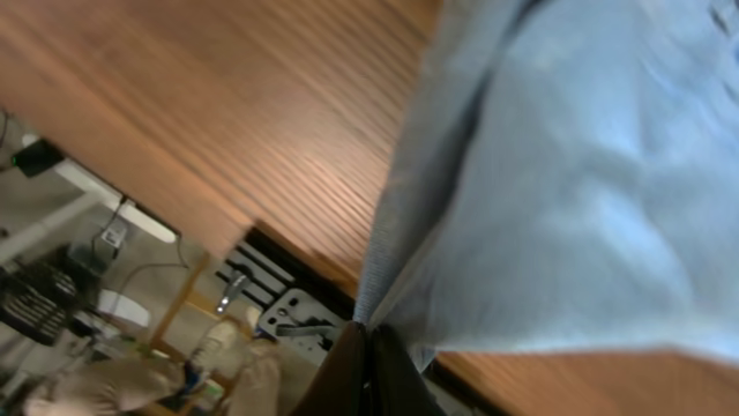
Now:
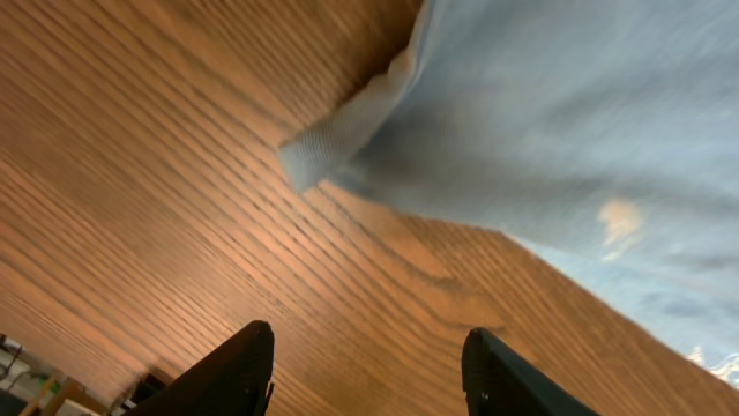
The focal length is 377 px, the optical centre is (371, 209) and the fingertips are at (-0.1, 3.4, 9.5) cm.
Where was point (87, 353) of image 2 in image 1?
[204, 213]
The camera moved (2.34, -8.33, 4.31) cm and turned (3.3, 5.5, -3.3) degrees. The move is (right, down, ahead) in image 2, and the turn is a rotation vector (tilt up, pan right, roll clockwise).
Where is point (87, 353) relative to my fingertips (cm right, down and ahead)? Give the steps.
Same point in image 1: (204, 213)
Lens distortion: small
With the camera's turn undone = (204, 213) rotated by (-3.3, -5.5, 3.3) degrees = (158, 224)
Parallax in y = 224 - 353 = -129 px
Pixels from centre = 224 - 209 = 15 px
Depth = (focal length * move down - pixels from centre * move ahead) / parallax = (377 * (-8.33) - 15 * 4.31) / (-129) = (-3140.41 - 64.65) / (-129) = -3205.06 / (-129) = 24.8 cm
Right of the camera ≈ -19.0 cm
Down from the camera ≈ 9.6 cm
Offset = (right, down, depth) - fingertips = (-19.0, 9.6, 24.8) - (-0.1, 3.4, 9.5) = (-18.9, 6.2, 15.3) cm
Would the fingertips close on that exact spot? no
